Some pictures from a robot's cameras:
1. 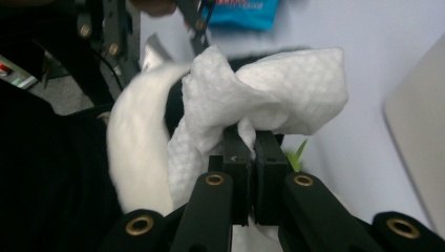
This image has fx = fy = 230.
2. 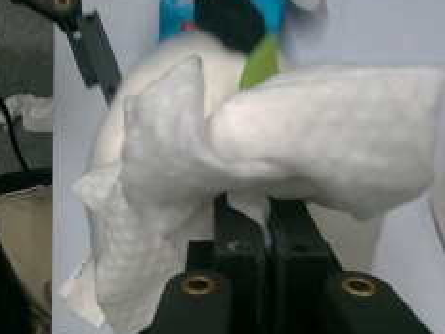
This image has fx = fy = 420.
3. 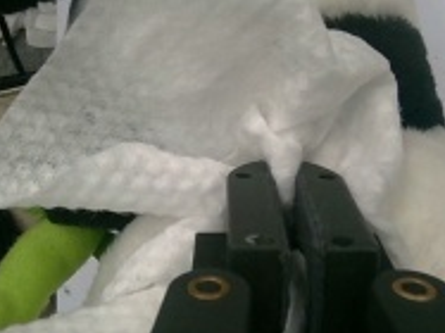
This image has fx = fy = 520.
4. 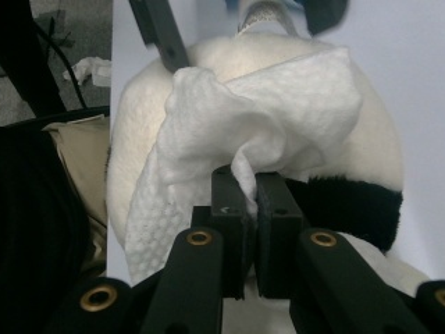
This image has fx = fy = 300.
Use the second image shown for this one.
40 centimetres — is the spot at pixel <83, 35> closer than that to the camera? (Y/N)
Y

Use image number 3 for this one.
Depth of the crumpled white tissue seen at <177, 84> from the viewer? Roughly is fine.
12 centimetres

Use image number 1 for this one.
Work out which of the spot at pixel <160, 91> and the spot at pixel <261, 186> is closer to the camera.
the spot at pixel <261, 186>

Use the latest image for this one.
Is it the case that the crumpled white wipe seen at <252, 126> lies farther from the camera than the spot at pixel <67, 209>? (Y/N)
N

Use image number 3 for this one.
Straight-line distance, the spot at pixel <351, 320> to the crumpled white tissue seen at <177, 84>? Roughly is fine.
7 centimetres

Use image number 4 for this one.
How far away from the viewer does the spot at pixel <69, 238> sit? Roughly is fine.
32 centimetres

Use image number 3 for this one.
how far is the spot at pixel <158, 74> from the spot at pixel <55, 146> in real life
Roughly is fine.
3 centimetres

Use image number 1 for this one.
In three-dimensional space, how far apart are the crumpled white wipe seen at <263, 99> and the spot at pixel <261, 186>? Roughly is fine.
3 centimetres

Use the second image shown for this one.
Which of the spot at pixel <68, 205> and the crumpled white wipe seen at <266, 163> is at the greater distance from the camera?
the spot at pixel <68, 205>

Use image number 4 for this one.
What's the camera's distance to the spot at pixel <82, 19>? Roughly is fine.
129 centimetres

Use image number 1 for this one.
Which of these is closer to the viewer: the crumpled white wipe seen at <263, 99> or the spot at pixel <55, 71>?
the crumpled white wipe seen at <263, 99>

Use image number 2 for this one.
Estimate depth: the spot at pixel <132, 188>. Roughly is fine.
9 centimetres

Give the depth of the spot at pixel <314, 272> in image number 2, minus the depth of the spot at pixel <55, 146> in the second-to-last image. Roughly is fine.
-5 centimetres

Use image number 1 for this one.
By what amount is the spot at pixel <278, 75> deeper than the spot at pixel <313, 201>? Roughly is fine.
3 centimetres

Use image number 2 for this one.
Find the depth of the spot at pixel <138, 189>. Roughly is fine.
9 centimetres

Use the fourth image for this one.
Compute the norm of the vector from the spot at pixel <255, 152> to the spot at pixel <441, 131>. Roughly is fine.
22 centimetres

